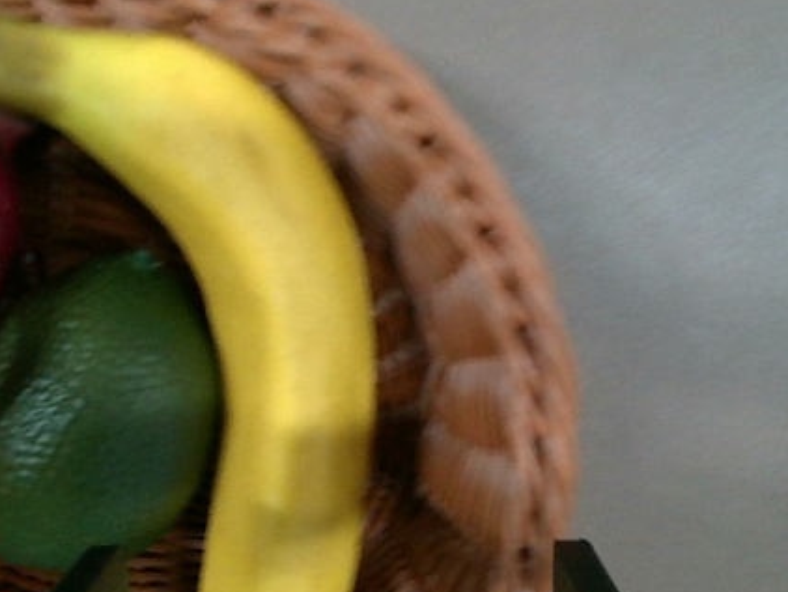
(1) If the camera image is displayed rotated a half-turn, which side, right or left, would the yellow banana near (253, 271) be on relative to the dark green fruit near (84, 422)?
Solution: left
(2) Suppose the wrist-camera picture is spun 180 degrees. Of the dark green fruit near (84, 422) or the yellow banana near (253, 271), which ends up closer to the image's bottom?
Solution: the yellow banana
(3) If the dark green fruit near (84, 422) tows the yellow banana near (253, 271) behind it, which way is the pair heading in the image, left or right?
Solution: left
